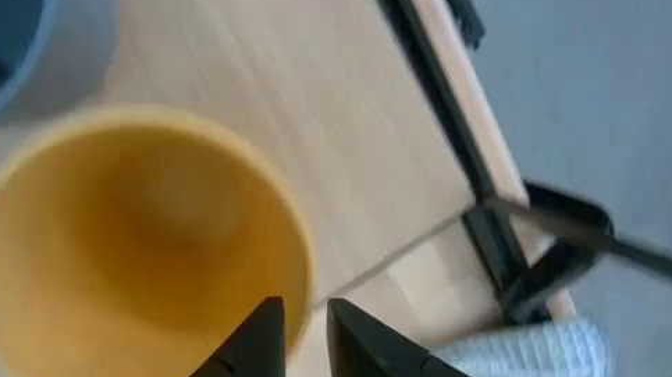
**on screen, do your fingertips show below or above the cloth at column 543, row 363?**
above

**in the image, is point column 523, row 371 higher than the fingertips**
no

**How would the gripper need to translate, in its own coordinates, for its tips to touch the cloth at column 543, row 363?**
15.3 centimeters right, then 11.1 centimeters down, then 13.5 centimeters forward

